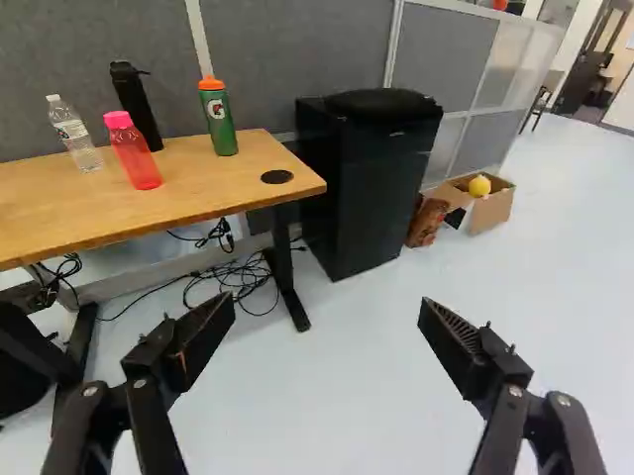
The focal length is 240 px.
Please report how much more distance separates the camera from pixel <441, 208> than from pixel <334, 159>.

In this image, pixel <441, 208> is behind pixel <334, 159> by roughly 483 mm.

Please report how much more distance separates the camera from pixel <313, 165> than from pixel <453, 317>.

In this image, pixel <313, 165> is behind pixel <453, 317> by roughly 927 mm.

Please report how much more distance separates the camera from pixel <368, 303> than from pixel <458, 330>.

In this image, pixel <368, 303> is behind pixel <458, 330> by roughly 1029 mm.

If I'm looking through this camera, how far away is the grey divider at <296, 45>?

The distance from the camera to the grey divider at <296, 45> is 941 mm.

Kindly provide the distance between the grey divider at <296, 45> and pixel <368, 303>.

The grey divider at <296, 45> and pixel <368, 303> are 1160 mm apart.

